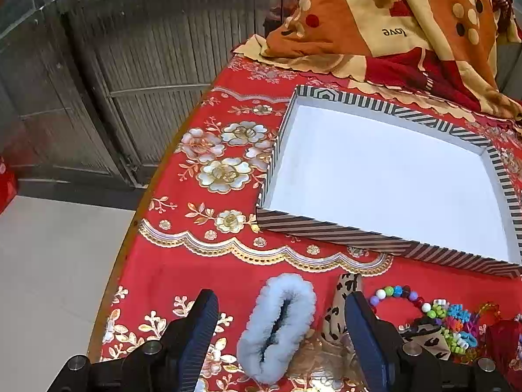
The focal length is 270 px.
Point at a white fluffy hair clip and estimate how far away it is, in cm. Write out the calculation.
Pixel: (280, 320)
Endpoints: (250, 314), (301, 339)
Apparent span = sqrt((301 - 250)^2 + (339 - 314)^2) = 57 px
Physical span: about 4.0 cm
Distance = focal length * physical span / apparent span = 270 * 4.0 / 57 = 18.9 cm
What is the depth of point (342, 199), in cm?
28.8
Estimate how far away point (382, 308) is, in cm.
23.0
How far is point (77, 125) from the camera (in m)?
0.890
